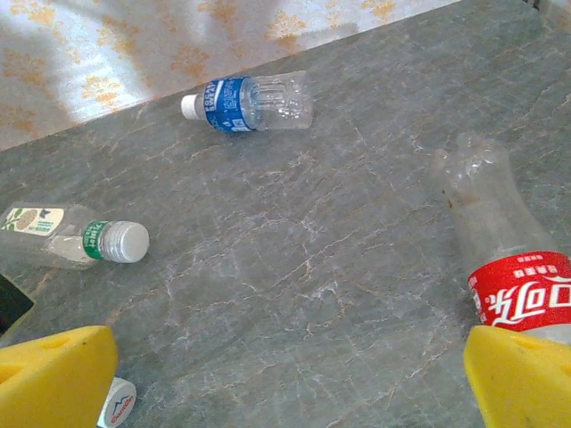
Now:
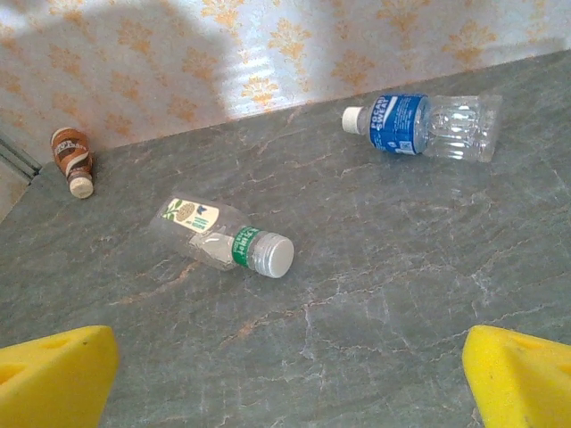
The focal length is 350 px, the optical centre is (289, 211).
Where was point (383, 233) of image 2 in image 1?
[229, 203]
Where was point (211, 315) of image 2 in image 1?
[74, 315]
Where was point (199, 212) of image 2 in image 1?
[42, 216]
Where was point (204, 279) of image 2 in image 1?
[64, 283]
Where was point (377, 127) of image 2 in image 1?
[211, 110]
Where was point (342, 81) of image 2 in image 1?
[183, 73]
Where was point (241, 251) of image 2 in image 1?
[92, 244]
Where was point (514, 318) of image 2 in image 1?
[333, 247]
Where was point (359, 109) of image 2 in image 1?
[194, 96]
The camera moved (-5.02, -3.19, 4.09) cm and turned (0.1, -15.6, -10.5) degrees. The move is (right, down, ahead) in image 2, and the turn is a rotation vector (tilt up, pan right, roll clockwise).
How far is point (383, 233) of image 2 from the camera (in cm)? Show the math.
Same point in image 1: (229, 203)
Lens distortion: small
With the camera's turn undone = (229, 203) rotated by (-0.1, 15.6, 10.5) degrees = (327, 202)
Shift in x = 327 - 383 = -56 px
Pixels from centre = 327 - 289 = 38 px
Depth = (focal length × move right - pixels from centre × move ahead) / shift = (350 × (-5.02) - 38 × 4.09) / (-56) = (-1757 - 155.42) / (-56) = -1912.42 / (-56) = 34.2 cm
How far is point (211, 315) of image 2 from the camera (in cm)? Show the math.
Same point in image 1: (74, 315)
Lens distortion: small
With the camera's turn undone = (74, 315) rotated by (-0.1, 15.6, 10.5) degrees = (176, 275)
Shift in y = 275 - 315 = -40 px
Pixels from centre = 275 - 211 = 64 px
Depth = (focal length × move down - pixels from centre × move ahead) / shift = (350 × (-3.19) - 64 × 4.09) / (-40) = (-1116.5 - 261.76) / (-40) = -1378.26 / (-40) = 34.5 cm
